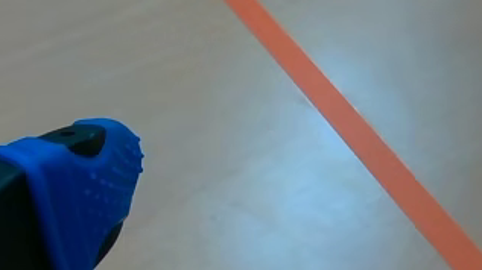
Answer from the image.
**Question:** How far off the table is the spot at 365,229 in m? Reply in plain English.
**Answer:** It's 0.000 metres up.

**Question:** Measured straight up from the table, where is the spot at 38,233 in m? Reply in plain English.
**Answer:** Its height is 0.220 metres.

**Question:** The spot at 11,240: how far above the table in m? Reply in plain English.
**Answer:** Its height is 0.225 metres.

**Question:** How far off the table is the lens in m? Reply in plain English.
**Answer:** The camera is at 0.303 metres.

